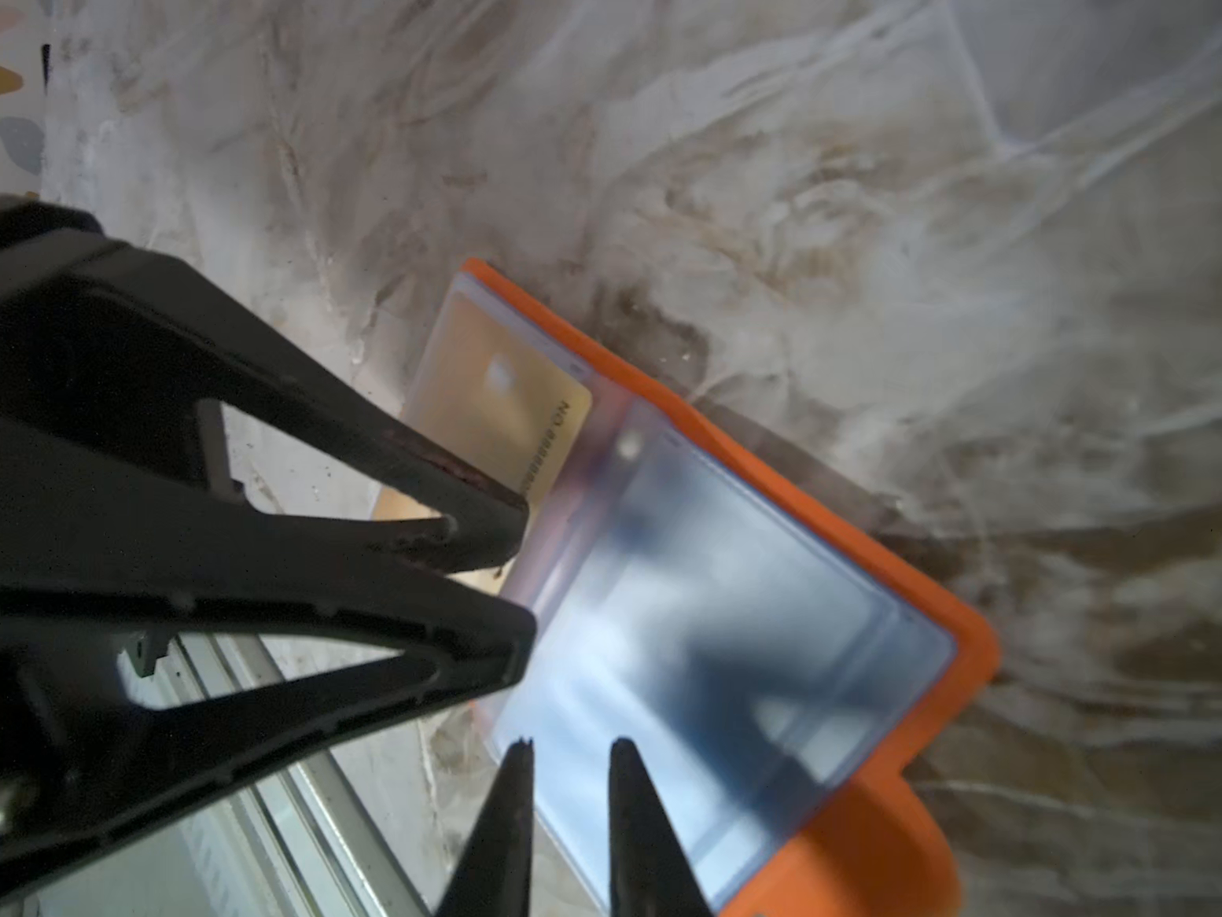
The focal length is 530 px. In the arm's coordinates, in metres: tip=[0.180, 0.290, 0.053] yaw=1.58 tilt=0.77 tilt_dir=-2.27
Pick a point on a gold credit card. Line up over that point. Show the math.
Gold credit card: pixel (495, 401)
Where the gripper would land: (638, 714)
Offset right in the image ≈ -0.037 m
Offset up in the image ≈ 0.066 m
Image right, in the arm's axes = (cos(yaw), sin(yaw)) = (cos(1.58), sin(1.58)) = (-0.009, 1.000)
Image up, in the arm's axes = (-sin(yaw), cos(yaw)) = (-1.000, -0.009)
Move = offset right × image right + offset up × image up = -0.037 × (-0.009, 1.000) + 0.066 × (-1.000, -0.009) = (-0.066, -0.038) m
New position = tip + move = (0.180, 0.290) + (-0.066, -0.038) = (0.114, 0.252) m
Length of the move = √((-0.066)² + (-0.038)²) = 0.076 m
Already lined up (within 0.02 m)? 0.076 ≥ 0.02, so no
